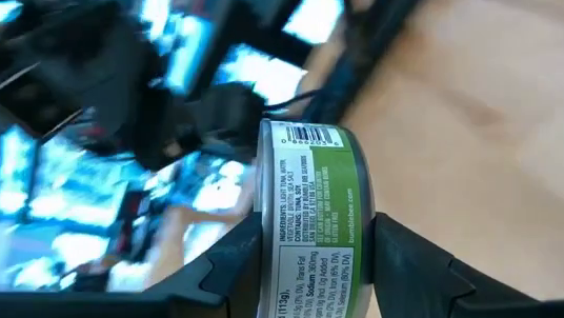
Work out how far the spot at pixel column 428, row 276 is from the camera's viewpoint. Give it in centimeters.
Maybe 6.5 cm.
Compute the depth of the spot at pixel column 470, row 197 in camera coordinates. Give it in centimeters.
About 26.2 cm from the camera.
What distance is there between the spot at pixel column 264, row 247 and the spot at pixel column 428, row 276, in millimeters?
The distance is about 40 mm.
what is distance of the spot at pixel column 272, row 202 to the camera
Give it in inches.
3.6 in from the camera.
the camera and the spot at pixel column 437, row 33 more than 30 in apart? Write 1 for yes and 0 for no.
0
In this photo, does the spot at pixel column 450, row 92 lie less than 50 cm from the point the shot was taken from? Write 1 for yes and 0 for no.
1
